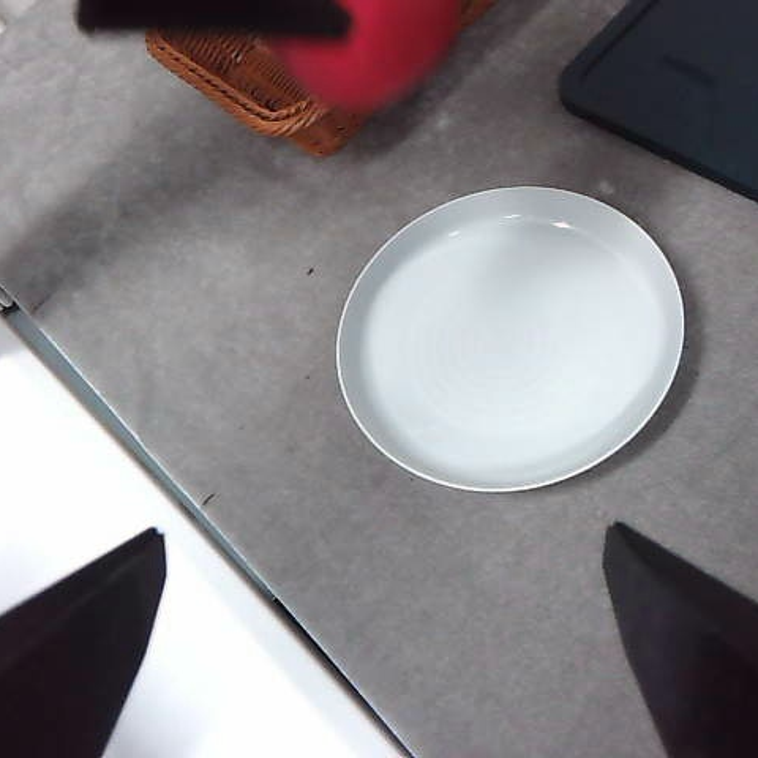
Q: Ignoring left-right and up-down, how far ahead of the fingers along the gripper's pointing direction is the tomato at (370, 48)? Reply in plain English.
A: Looks like 14.8 cm.
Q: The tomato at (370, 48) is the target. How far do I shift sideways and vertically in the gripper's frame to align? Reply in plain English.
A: You'd move 0.5 cm left and 8.8 cm up.
